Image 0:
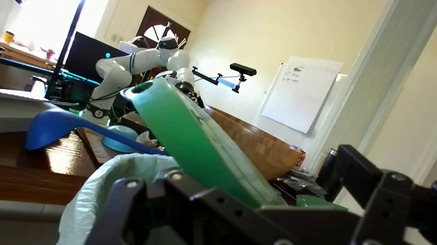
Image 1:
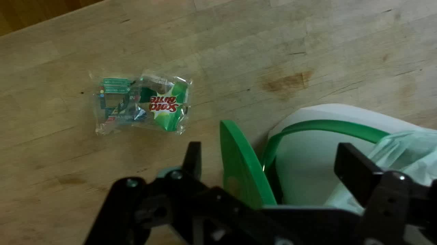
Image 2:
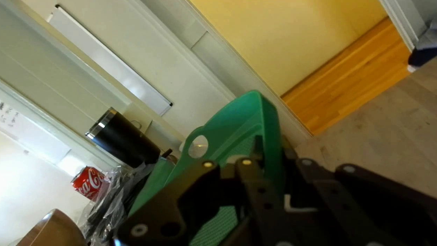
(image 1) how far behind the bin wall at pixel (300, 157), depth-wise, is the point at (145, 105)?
8 centimetres
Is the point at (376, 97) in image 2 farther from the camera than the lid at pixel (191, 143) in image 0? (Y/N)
Y
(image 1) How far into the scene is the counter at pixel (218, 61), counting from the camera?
34 centimetres
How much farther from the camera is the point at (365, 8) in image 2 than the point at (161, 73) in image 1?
153 centimetres
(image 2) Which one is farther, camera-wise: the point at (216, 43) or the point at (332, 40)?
the point at (332, 40)
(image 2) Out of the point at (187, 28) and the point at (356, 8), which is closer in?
the point at (187, 28)
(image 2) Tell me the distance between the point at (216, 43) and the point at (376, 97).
118 centimetres
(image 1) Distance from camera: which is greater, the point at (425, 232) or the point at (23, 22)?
the point at (23, 22)
